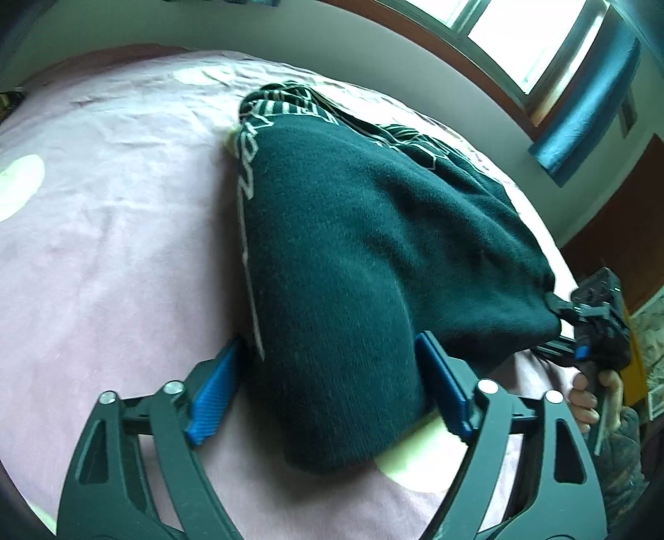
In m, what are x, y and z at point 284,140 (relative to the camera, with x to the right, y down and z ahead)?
(-0.021, -0.061, 0.102)

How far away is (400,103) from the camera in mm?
509

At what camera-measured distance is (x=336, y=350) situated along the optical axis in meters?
0.068

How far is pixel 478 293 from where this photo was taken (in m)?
0.117

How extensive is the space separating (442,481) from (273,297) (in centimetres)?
13.5

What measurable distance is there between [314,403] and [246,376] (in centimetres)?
5.1

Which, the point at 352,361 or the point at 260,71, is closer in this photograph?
the point at 352,361

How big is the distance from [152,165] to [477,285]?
22.7 cm

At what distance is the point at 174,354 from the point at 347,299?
7.8cm

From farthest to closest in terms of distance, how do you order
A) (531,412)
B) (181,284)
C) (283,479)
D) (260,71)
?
(260,71) → (181,284) → (283,479) → (531,412)

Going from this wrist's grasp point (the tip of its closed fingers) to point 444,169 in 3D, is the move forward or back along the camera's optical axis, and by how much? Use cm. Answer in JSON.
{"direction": "forward", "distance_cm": 5.1}

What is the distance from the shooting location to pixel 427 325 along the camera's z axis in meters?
0.102

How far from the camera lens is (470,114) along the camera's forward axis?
0.632 meters

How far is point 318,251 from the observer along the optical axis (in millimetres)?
77

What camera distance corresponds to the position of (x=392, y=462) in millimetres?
100

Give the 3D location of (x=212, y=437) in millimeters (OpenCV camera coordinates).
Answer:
(-47, 63, 79)

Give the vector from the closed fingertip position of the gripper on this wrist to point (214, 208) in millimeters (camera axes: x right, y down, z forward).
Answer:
(-72, -78, 13)

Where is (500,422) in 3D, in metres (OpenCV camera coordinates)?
(0.047, 0.040, 0.051)

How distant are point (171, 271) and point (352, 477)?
13.1cm

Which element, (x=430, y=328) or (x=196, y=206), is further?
(x=196, y=206)

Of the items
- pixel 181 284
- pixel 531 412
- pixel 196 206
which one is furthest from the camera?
pixel 196 206

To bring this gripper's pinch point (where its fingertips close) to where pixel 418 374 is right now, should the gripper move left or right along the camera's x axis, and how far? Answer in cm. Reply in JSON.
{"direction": "right", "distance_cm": 3.3}

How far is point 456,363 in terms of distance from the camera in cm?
8.1

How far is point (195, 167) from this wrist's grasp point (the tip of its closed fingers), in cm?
15.5

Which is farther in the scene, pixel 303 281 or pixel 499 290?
pixel 499 290

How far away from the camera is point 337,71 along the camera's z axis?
0.512 metres

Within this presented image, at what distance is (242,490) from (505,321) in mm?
146
